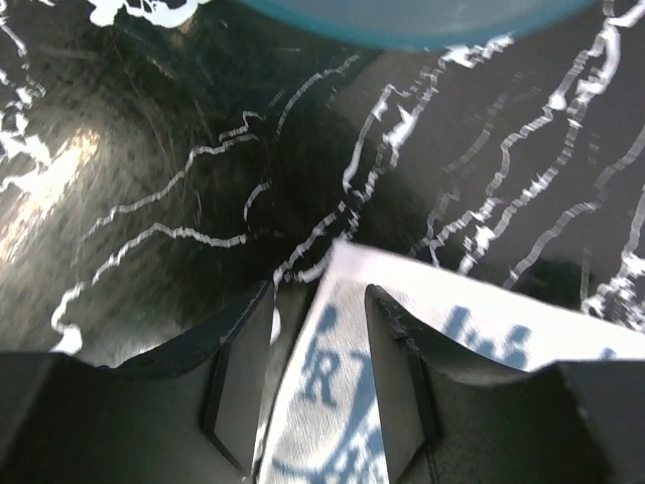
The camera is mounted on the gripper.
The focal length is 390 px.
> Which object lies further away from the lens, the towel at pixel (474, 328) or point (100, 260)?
towel at pixel (474, 328)
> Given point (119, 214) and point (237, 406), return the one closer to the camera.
point (237, 406)
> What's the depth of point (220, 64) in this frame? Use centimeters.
13.3
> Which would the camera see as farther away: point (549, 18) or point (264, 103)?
point (549, 18)
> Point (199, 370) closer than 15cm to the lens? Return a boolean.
true
